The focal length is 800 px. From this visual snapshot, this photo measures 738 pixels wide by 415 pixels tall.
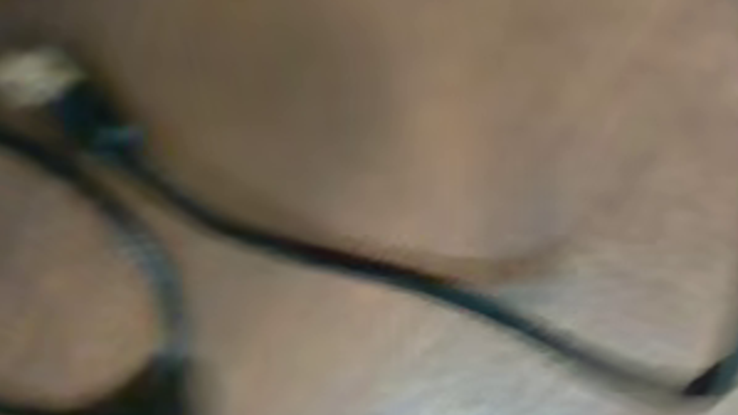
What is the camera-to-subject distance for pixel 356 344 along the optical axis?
0.774 ft

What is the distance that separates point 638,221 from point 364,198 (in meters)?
0.069

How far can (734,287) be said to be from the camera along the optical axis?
19.0 cm

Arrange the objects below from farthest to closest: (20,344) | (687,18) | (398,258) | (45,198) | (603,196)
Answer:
1. (20,344)
2. (45,198)
3. (398,258)
4. (603,196)
5. (687,18)

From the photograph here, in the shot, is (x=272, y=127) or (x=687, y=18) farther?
(x=272, y=127)

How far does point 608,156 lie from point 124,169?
0.127 metres

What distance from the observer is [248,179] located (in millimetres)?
214

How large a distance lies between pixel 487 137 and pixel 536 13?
0.109 ft

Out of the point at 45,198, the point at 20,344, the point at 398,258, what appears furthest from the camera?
the point at 20,344

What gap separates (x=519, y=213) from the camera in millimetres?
196

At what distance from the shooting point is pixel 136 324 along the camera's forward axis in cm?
25.7

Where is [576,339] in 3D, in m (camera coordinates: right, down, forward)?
(0.056, 0.035, 0.212)

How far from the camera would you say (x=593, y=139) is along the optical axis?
0.588 feet

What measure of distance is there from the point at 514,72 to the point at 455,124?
0.020 metres

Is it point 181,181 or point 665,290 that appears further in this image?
point 181,181

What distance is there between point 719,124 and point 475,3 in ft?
0.199

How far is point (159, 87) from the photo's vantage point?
0.678 feet

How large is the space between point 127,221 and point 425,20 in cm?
10.7

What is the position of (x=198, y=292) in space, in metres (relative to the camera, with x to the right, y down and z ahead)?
(-0.047, 0.024, 0.242)

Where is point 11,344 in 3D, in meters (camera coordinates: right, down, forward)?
(-0.111, 0.042, 0.278)

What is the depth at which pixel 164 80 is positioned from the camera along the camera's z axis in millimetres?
205

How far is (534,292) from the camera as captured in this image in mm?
208
